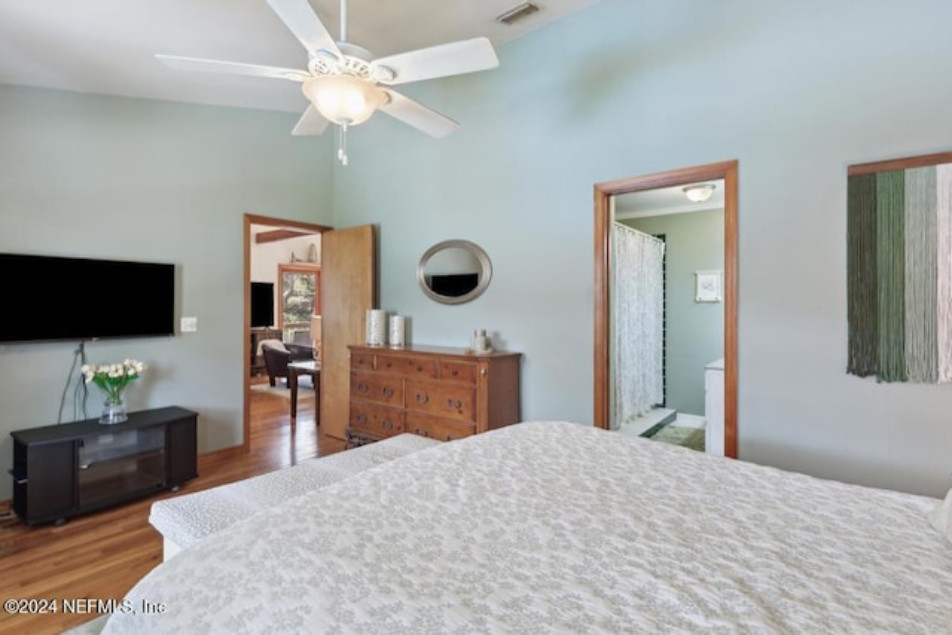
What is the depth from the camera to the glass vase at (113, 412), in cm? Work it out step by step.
Edge pixels: (99, 417), (128, 417)
Real span across the line of sight: about 18.9 cm
Span in pixels = 128 - 99 = 29 px
Focal length: about 470 px
Depth = focal length * real span / span in pixels = 470 * 18.9 / 29 = 306.3 cm
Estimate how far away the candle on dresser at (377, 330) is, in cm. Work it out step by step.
Edge pixels: (376, 309), (376, 346)
Real span across the line of sight: about 32.7 cm
Span in pixels = 346 - 309 = 37 px
Depth = focal length * real span / span in pixels = 470 * 32.7 / 37 = 415.4 cm
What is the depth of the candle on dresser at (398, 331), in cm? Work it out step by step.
Edge pixels: (397, 314), (397, 348)
Real span across the line of sight: about 28.3 cm
Span in pixels = 348 - 314 = 34 px
Depth = focal length * real span / span in pixels = 470 * 28.3 / 34 = 391.2 cm
